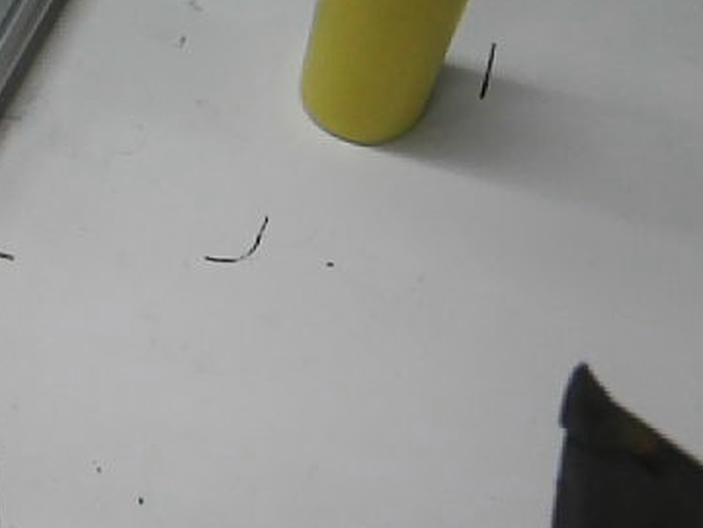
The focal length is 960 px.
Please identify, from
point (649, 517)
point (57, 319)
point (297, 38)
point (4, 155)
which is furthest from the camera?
point (297, 38)

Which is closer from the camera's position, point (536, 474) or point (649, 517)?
point (649, 517)

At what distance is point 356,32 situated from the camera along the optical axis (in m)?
0.397

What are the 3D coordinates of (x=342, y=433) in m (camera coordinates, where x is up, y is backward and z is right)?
(-0.070, -0.403, -0.004)

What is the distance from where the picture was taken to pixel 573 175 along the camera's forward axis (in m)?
0.484

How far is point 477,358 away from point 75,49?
245 millimetres

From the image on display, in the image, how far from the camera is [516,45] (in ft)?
1.692

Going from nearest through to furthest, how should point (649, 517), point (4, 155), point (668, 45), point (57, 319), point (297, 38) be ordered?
point (649, 517) < point (57, 319) < point (4, 155) < point (297, 38) < point (668, 45)

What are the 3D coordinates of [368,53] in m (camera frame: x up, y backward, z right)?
(0.089, -0.405, 0.007)

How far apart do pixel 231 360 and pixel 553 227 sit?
16.8cm

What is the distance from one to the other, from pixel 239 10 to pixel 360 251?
0.494ft

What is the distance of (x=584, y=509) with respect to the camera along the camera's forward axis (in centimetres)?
11.0

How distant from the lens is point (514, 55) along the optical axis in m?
0.513

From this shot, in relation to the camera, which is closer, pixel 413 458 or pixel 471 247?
pixel 413 458

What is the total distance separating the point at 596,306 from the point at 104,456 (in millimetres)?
228

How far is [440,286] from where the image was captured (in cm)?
44.2

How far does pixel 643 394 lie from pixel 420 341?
0.097m

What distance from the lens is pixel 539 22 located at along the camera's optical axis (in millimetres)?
526

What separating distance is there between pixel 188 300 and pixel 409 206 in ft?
0.378

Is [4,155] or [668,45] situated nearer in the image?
[4,155]

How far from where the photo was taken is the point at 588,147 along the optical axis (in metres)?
0.493

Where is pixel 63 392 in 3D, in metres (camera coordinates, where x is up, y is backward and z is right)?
(-0.053, -0.389, -0.118)

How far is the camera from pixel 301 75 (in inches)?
18.41
